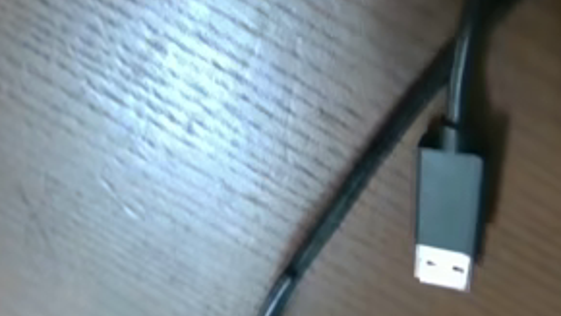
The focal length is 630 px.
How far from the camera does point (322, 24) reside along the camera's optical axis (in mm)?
130

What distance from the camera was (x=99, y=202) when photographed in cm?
16.9

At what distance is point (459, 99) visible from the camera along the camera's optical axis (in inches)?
5.04

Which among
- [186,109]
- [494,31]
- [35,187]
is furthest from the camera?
[35,187]

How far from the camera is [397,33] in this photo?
0.128 meters

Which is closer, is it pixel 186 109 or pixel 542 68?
pixel 542 68

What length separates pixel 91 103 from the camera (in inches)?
6.00

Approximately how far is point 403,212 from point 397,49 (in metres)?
0.040

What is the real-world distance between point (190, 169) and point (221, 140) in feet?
0.041

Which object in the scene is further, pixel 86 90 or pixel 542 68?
pixel 86 90

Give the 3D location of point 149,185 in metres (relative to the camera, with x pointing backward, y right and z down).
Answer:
(-0.162, -0.034, 0.007)

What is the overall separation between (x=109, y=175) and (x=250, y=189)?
0.038 m

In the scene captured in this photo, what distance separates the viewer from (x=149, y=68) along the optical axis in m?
0.144

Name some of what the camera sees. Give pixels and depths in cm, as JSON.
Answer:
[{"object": "plug", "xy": [453, 220], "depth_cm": 14.3}]

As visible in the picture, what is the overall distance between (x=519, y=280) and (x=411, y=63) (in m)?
0.062

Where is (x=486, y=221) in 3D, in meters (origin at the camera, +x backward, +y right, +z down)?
(-0.146, 0.048, 0.015)

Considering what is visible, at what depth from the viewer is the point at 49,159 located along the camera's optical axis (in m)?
0.165

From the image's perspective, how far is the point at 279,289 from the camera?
17.0 cm
